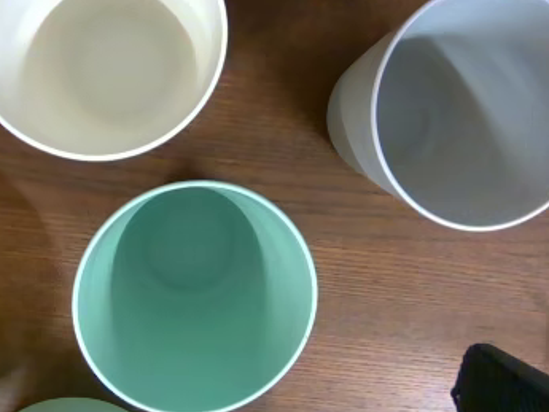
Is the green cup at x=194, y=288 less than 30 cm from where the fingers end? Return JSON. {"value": true}
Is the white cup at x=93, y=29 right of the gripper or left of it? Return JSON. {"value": "left"}
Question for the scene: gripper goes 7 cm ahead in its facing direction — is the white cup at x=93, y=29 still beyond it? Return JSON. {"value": true}
